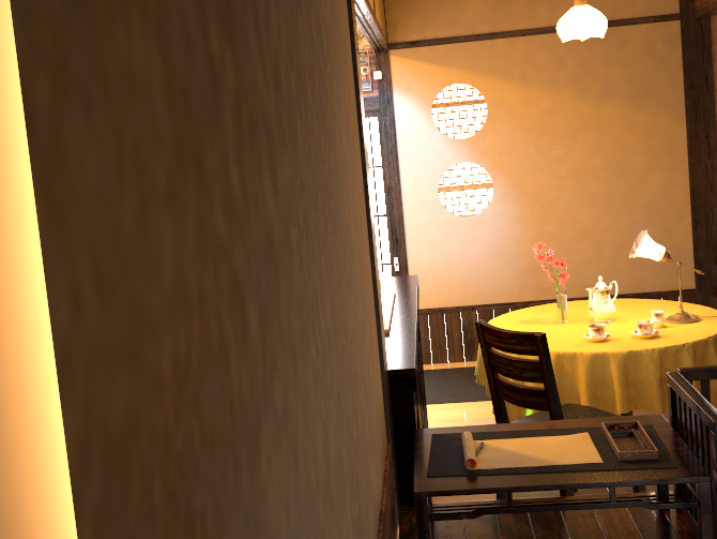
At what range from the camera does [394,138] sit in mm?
7219

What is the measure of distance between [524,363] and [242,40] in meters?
3.14

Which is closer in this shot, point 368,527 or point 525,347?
point 368,527

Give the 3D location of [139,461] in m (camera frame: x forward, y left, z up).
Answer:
(0.69, 0.16, -0.14)

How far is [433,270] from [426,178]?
2.34 feet

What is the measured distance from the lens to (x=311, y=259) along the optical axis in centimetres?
175

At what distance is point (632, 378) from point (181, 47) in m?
4.14

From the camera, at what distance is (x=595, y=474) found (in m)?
2.95

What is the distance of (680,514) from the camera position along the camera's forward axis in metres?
3.41

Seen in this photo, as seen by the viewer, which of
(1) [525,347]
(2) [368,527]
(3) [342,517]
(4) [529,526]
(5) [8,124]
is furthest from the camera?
(1) [525,347]

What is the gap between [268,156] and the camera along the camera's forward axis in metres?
1.35

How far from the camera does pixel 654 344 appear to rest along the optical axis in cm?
474

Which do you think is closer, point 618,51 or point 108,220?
point 108,220

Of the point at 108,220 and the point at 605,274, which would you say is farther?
the point at 605,274

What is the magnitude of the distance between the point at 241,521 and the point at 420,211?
6364mm

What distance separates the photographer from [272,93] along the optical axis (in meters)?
1.43

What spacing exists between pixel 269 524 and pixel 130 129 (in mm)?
601

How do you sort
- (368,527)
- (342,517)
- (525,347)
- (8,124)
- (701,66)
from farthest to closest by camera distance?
1. (701,66)
2. (525,347)
3. (368,527)
4. (342,517)
5. (8,124)

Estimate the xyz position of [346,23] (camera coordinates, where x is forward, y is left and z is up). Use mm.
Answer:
(3108, 41, 815)

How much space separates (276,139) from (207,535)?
2.37ft

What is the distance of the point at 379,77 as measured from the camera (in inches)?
281

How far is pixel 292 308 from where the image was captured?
1.47m

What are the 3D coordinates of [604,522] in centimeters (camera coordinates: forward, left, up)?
(340, -86, -88)
